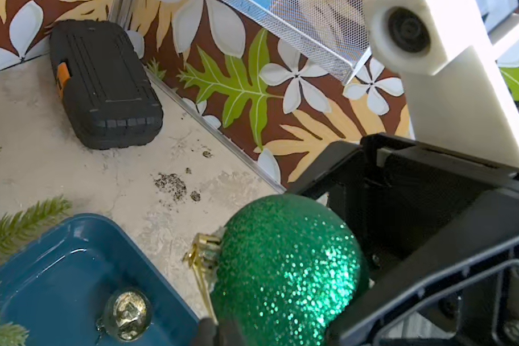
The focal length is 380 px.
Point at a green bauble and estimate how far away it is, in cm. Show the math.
Position in the image: (289, 274)
Opposite edges: (221, 249), (340, 311)
Size in pixels = √((340 − 221)² + (311 − 249)²) = 134 px
Physical size ≈ 4.1 cm
Depth = focal length × physical size / size in pixels = 380 × 4.1 / 134 = 11.6 cm
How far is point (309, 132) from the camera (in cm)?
72.1
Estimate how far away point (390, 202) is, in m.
0.18
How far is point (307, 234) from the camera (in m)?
0.12
